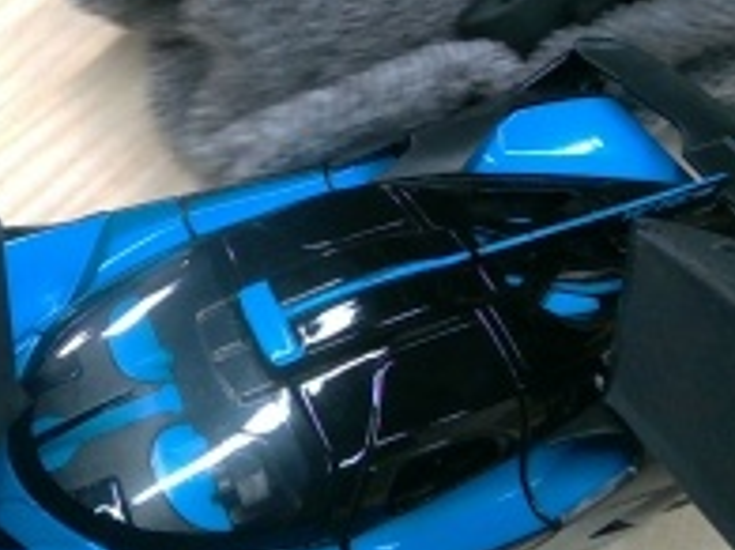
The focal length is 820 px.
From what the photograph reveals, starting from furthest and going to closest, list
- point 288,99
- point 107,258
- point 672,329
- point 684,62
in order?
point 684,62, point 288,99, point 107,258, point 672,329

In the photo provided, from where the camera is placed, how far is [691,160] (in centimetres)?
12.0

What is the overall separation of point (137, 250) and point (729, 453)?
73mm

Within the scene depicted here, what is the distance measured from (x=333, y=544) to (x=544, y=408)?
0.030m

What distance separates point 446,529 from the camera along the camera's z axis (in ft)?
0.326

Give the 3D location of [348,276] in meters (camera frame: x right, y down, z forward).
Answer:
(-0.003, 0.000, 0.104)

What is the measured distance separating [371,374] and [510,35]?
77mm

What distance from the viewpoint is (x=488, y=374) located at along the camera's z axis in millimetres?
103

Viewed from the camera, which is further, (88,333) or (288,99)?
(288,99)

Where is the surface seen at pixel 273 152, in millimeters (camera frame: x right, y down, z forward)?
(-16, -20, 131)

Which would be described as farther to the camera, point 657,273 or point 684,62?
point 684,62

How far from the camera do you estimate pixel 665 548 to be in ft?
0.433

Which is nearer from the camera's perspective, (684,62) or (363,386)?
(363,386)

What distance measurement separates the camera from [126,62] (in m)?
0.171

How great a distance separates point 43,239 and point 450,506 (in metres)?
0.063

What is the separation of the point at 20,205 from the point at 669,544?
0.393 feet

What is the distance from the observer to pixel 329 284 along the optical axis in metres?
0.104

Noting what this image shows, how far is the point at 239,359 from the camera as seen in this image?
9.9 centimetres

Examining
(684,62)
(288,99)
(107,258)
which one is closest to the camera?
(107,258)

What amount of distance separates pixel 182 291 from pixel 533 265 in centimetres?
4.6

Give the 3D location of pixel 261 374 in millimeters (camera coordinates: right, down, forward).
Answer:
(-13, 12, 97)

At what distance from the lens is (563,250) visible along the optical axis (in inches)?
4.34

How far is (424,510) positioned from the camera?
0.099 m
